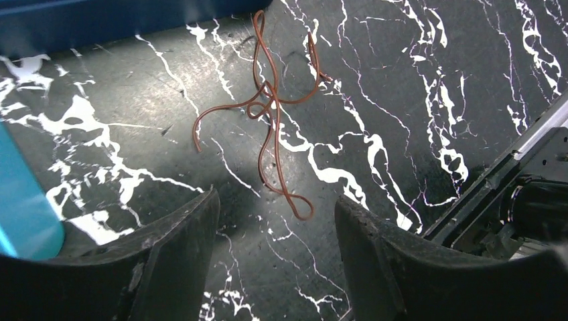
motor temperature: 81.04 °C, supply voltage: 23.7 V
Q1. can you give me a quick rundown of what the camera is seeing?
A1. a thin reddish-brown cord lies loosely tangled on a dark surface with white marble-like veins. there's a dark blue object along the top edge and a lighter blue one at the left. two dark gripper fingers poke in from the bottom, and some black equipment sits at the right.

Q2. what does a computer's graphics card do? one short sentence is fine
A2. it processes and renders the images shown on the screen.

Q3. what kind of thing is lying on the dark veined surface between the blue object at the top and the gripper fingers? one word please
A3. cord

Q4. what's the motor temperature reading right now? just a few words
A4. 81.04 °C

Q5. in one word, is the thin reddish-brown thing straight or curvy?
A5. curvy

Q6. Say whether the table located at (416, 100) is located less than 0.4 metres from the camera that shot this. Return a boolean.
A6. True

